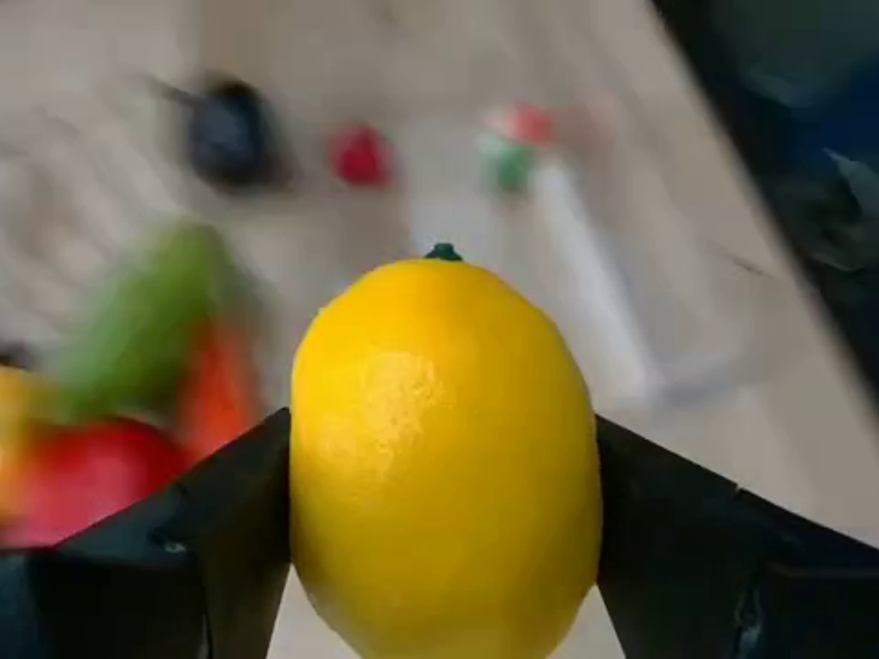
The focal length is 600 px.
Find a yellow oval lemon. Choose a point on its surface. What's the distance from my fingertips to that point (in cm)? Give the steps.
Where the fingertips would meet: pixel (441, 440), depth ≈ 11.0 cm
Yellow oval lemon: pixel (444, 456), depth ≈ 7.8 cm
Ahead = object depth − fingertip depth = 7.8 − 11.0 = -3.2 cm
Right of the fingertips ≈ -0.3 cm
Down from the fingertips ≈ -0.3 cm
Distance = √(ahead² + right² + down²) = √((-3.2)² + (-0.3)² + (-0.3)²) = 3.2 cm
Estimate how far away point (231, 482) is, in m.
0.074
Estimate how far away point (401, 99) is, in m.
0.395
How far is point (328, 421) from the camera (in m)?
0.084
